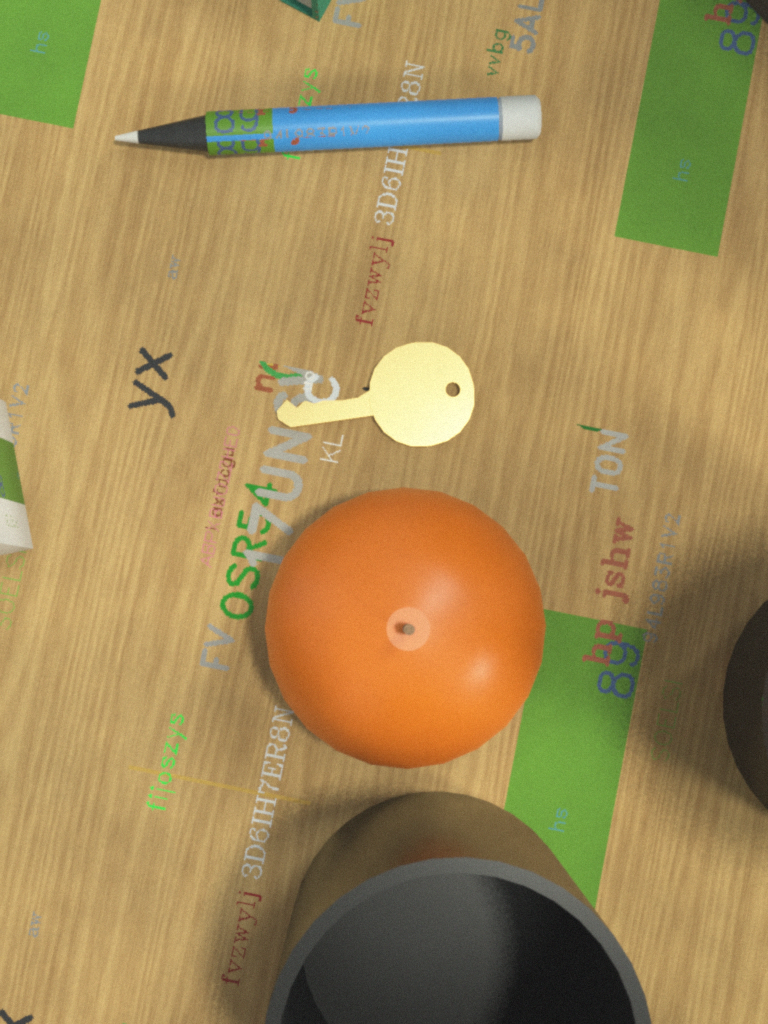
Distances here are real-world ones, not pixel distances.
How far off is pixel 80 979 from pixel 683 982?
0.156 meters

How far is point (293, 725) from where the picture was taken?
39.5cm

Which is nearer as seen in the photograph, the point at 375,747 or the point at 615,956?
the point at 615,956

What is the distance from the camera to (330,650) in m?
0.338

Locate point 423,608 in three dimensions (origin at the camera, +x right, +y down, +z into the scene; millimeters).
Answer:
(9, 21, 335)

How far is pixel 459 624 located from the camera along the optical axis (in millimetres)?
336

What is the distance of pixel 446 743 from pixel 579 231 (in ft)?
0.479

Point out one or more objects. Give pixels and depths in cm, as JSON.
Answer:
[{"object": "key", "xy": [402, 398], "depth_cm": 39.7}]

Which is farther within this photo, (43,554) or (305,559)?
(43,554)

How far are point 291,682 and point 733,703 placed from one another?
117 mm

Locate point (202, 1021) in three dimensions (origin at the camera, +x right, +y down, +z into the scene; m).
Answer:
(-0.047, 0.132, 0.390)

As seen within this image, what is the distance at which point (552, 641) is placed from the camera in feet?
1.301

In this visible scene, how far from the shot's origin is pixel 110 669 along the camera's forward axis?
395 mm

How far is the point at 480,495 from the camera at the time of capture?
15.70 inches

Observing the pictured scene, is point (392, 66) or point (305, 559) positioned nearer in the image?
point (305, 559)

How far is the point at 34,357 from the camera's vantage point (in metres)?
0.400

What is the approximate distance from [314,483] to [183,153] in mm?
96

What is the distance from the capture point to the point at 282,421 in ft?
1.301
